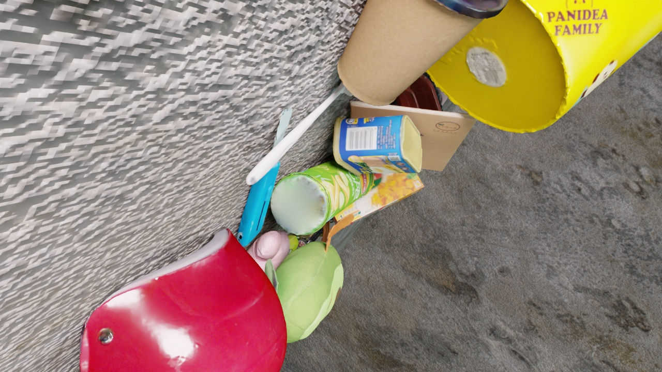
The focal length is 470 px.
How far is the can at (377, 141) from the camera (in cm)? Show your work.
Opposite edges: (333, 146), (421, 143)
Actual size across the line of sight ≈ 10.7 cm
Size in pixels = √((421 - 333)² + (146 - 143)²) = 88 px
Depth = focal length × actual size / size in pixels = 470 × 10.7 / 88 = 57.1 cm
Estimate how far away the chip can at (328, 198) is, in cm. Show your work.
Opposite edges: (292, 234), (371, 174)
Actual size across the line of sight ≈ 12.9 cm
Size in pixels = √((371 - 292)² + (234 - 174)²) = 99 px
Depth = focal length × actual size / size in pixels = 470 × 12.9 / 99 = 61.2 cm
